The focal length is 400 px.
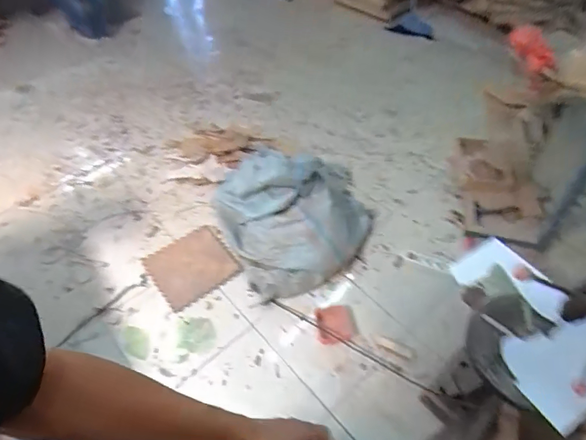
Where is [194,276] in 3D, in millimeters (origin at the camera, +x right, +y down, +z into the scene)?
(-388, 223, 1562)

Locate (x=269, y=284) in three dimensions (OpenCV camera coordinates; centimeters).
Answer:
(-9.0, 24.6, 152.2)

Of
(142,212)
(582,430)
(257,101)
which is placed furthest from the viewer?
(257,101)

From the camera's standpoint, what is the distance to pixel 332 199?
1636mm

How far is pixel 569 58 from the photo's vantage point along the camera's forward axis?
3.465ft

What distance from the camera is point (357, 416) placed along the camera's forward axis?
124.7cm

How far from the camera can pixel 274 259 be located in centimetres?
150.1

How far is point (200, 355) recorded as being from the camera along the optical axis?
1.374 metres

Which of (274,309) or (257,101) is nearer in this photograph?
(274,309)

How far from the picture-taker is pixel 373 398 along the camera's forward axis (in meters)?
1.267

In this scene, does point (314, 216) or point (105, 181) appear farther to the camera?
point (105, 181)

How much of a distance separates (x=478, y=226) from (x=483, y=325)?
33.28 inches

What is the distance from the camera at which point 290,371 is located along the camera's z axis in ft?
4.385

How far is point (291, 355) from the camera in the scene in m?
1.370

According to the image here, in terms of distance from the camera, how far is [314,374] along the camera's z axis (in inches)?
51.95

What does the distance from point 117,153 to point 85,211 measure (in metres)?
0.381

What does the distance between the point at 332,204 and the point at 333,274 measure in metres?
0.290

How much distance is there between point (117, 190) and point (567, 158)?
1875mm

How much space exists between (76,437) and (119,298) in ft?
3.866

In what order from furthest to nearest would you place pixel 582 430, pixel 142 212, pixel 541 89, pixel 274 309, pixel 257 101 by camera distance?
pixel 257 101 > pixel 142 212 > pixel 274 309 > pixel 541 89 > pixel 582 430

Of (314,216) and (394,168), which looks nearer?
(314,216)

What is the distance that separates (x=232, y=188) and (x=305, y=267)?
42.3 centimetres

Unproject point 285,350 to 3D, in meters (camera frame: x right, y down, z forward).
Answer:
(-0.025, 0.453, 1.381)
